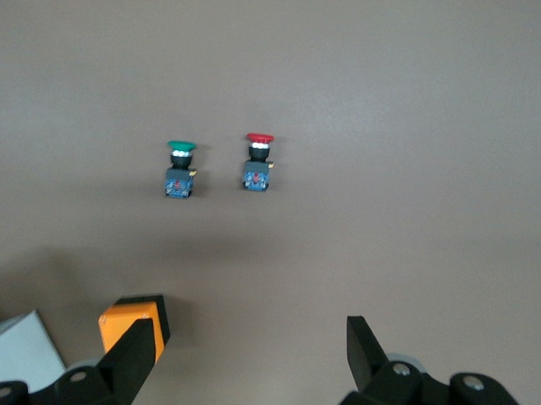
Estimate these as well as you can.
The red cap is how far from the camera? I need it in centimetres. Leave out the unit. 44.6
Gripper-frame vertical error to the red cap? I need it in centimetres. up: 11.5
